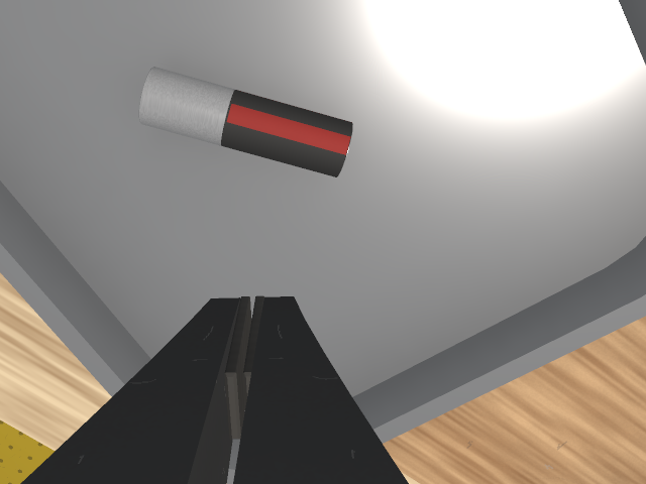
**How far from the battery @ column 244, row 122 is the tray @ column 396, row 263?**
7.7 cm

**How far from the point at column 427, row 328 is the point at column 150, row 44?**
14.1 cm

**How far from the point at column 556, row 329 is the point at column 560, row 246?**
3.0 cm

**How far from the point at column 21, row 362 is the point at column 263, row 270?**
11.0 cm

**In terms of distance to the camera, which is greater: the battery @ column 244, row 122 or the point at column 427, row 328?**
the point at column 427, row 328

